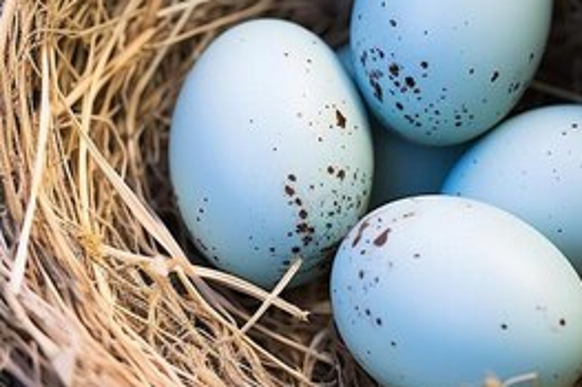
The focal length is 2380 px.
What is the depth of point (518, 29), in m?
0.250
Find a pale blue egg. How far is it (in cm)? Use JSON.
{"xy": [461, 304], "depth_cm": 23.0}
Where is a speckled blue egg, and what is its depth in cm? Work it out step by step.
Position in the image: (268, 151)
Endpoints: (266, 21), (271, 286)
Size in pixels = sqrt((271 - 266)^2 + (286 - 21)^2) = 265 px
True size ≈ 2.8 cm
Depth = focal length * true size / size in pixels = 2380 * 2.8 / 265 = 25.1 cm
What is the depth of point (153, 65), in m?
0.262
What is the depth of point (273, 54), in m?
0.250
